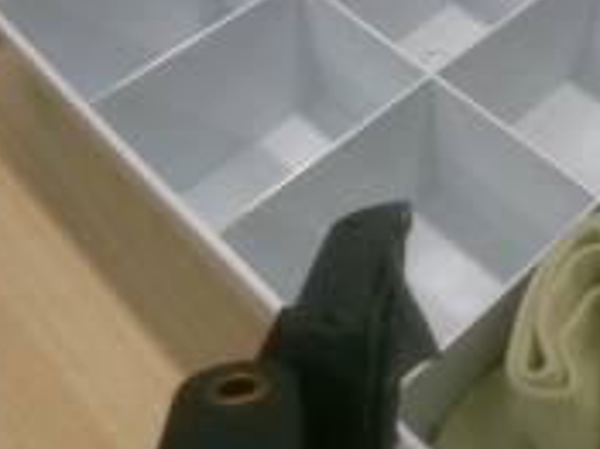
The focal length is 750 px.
(1) Between the surface at (512,159) and the surface at (468,8), which is further from where the shot was taken?
Solution: surface at (468,8)
(2) What's the depth of the surface at (509,183) in this frame? Give it in cm. Round it.
Solution: 21
(3) Need depth of the surface at (39,327) from the camera. Give it in cm. Round it.
Solution: 26
(4) I'm checking: the surface at (63,423) further than 20cm from the camera? (yes/no)
Solution: yes
(5) Estimate depth: the surface at (320,46). Give it in cm. Round it.
Solution: 26
(6) Report the depth value at the surface at (485,227). Give it in cm. Round it.
Solution: 24
(7) distance the surface at (468,8) and the surface at (39,327)
Give it in cm. Round it.
Solution: 19
